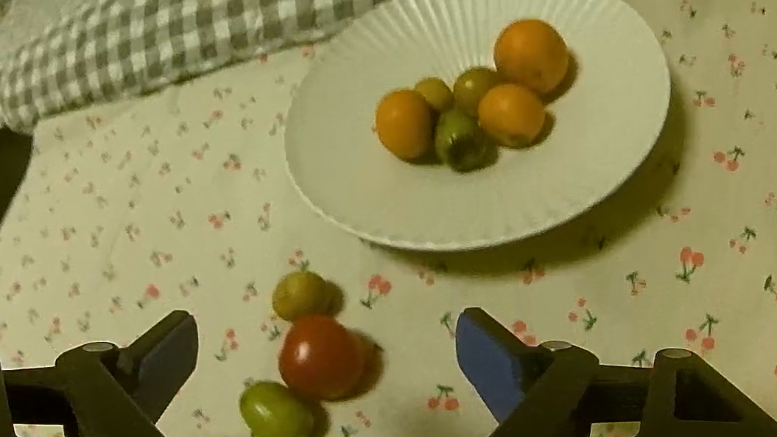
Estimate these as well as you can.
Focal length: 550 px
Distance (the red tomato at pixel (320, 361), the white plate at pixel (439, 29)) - 9 in
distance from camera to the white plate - 13 in
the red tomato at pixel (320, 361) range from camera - 9 in
